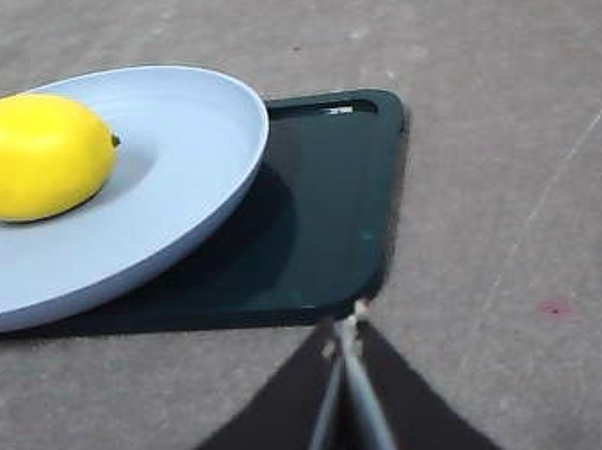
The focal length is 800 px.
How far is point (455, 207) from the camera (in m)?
0.344
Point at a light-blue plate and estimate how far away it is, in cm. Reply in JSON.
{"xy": [187, 155], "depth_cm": 39.4}
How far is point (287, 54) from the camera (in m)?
0.501
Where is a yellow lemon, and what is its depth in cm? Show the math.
Position in the image: (22, 157)
Endpoints: (23, 95), (23, 221)
Apparent size = 221 − 95 = 126 px
True size ≈ 5.7 cm
Distance = focal length × true size / apparent size = 800 × 5.7 / 126 = 36.2 cm
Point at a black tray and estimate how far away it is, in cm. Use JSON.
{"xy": [330, 205], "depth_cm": 35.4}
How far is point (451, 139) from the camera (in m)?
0.388
